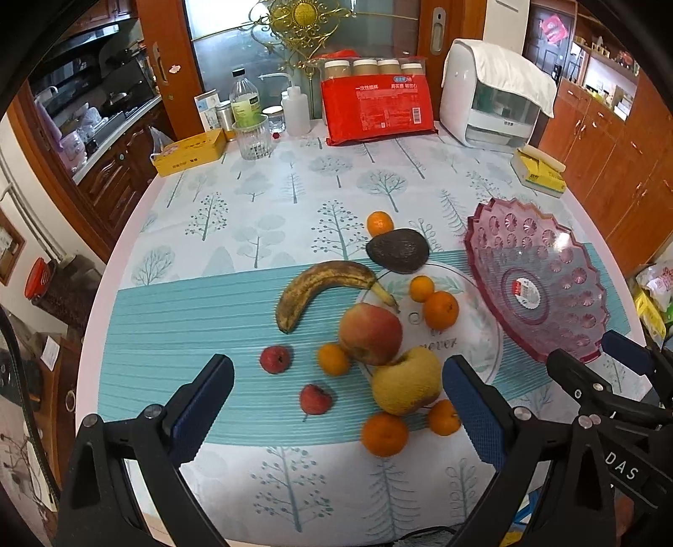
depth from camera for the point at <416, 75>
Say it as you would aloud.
Forty-four centimetres.
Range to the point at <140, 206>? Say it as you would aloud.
Forty-six centimetres.
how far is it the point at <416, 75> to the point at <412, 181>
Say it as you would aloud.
Thirty centimetres.
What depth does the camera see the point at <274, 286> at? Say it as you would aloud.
Thirty-three centimetres.
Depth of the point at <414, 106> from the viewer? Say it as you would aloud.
Forty-eight centimetres.
